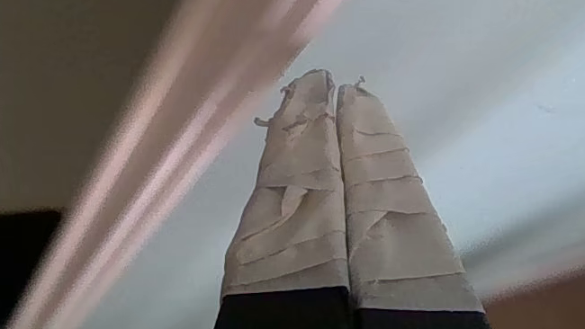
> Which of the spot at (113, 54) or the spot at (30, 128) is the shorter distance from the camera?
The spot at (30, 128)
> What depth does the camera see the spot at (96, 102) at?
0.475 m
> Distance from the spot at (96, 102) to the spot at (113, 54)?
0.060 m
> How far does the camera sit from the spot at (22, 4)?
0.490 m
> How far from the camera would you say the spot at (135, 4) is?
0.557 m
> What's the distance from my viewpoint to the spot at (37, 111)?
0.442 m
